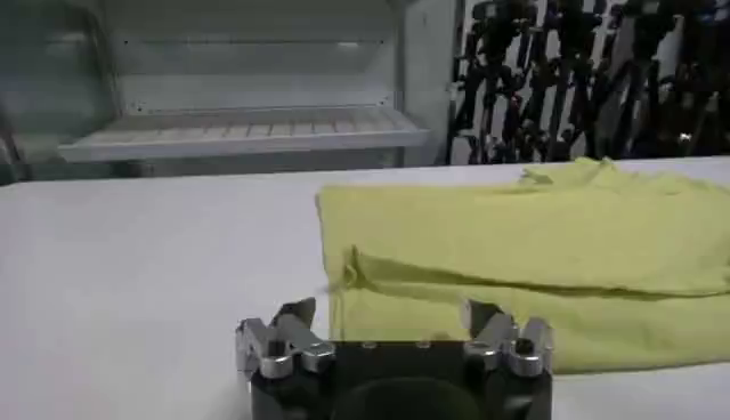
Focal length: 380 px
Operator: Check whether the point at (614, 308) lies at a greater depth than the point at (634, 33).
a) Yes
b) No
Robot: b
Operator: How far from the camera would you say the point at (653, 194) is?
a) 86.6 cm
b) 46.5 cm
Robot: b
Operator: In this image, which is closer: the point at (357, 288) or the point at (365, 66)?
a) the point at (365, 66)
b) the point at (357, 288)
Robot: b
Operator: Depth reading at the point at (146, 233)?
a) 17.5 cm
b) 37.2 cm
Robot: b
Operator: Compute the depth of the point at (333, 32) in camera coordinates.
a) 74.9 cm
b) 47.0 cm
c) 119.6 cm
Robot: c
